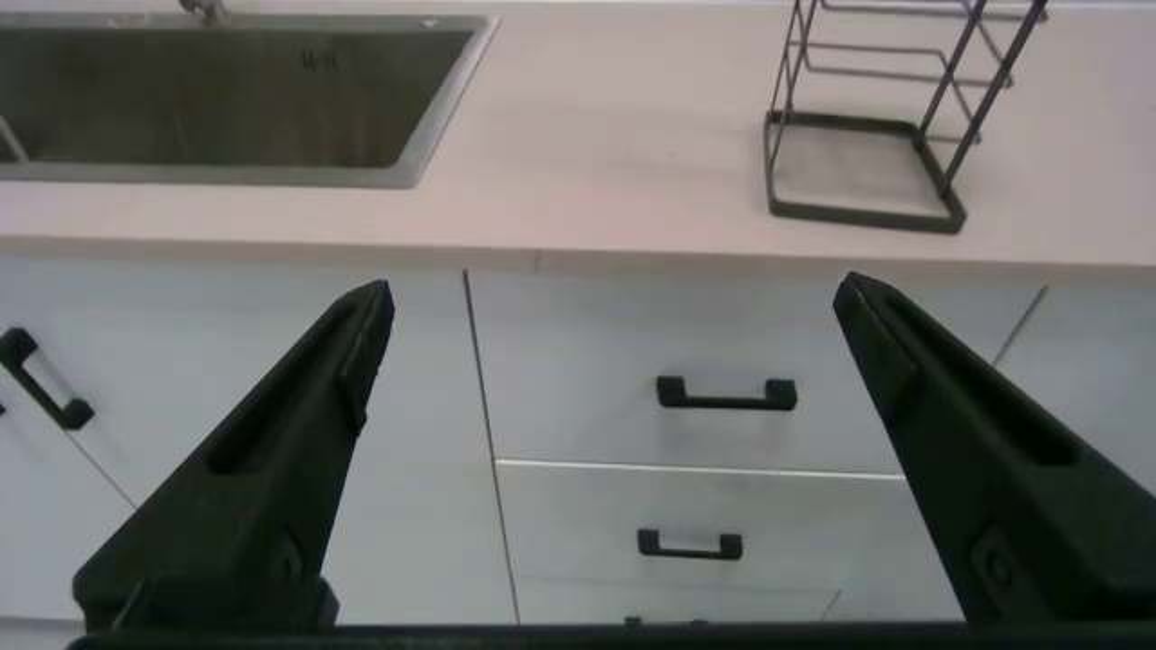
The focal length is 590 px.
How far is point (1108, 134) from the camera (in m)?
0.448
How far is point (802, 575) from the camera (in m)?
0.610
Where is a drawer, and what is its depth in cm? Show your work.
Location: (555, 602)
Edge pixels: (519, 601), (831, 601)
Span in the image = 831 − 519 = 312 px
True span ≈ 35.0 cm
Distance from the camera = focal length × true span ÷ span in the image = 590 × 35.0 ÷ 312 = 66.2 cm
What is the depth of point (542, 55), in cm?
58.1
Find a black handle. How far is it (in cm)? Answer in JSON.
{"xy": [69, 421], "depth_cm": 45.9}
